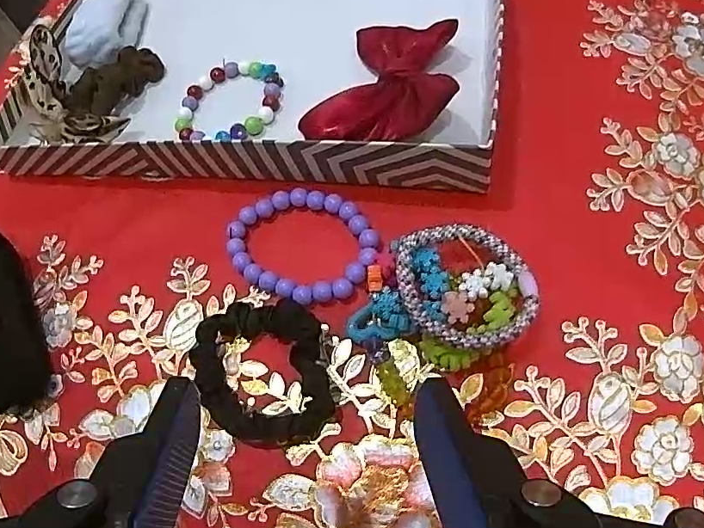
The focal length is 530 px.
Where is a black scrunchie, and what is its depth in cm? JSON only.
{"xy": [286, 320], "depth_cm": 23.0}
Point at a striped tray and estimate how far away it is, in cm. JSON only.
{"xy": [286, 161], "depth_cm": 25.3}
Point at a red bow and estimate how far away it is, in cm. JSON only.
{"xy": [396, 106], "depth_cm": 24.8}
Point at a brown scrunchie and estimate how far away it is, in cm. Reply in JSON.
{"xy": [138, 67], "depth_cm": 33.4}
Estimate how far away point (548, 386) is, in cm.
19.6
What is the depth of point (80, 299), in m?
0.28
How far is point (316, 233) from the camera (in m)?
0.26
